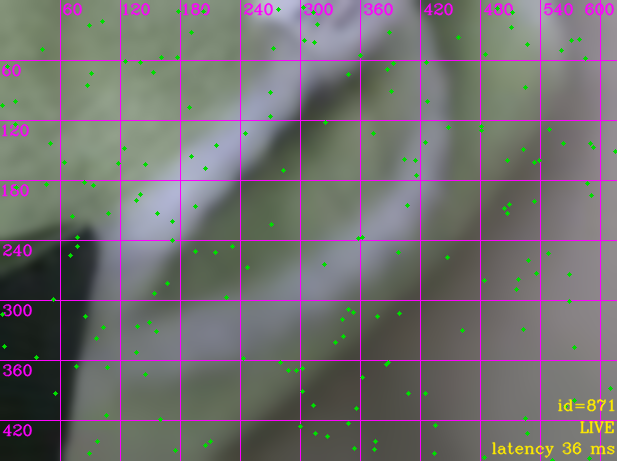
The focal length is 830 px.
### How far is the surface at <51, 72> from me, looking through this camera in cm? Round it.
around 10 centimetres

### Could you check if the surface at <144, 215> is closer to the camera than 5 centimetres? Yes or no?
no

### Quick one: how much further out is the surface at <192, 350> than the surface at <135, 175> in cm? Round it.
around 3 centimetres

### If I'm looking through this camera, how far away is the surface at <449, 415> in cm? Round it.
around 14 centimetres

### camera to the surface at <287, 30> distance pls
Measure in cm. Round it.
around 11 centimetres

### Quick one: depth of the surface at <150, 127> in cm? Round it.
around 10 centimetres

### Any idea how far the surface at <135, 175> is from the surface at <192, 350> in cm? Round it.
around 4 centimetres

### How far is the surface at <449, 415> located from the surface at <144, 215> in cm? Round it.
around 7 centimetres

